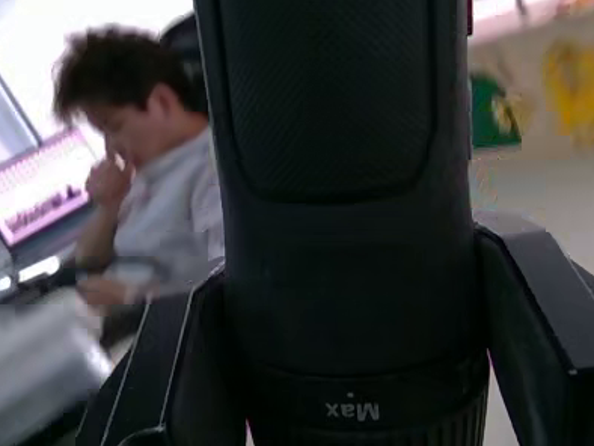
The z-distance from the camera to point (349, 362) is 7.8 cm.
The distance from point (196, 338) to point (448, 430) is 3.8 cm.
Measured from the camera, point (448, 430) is 8.3 cm away.
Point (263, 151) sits 7.1 cm from the camera.
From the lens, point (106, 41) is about 98.2 cm away.
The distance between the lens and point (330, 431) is 8.2 cm.
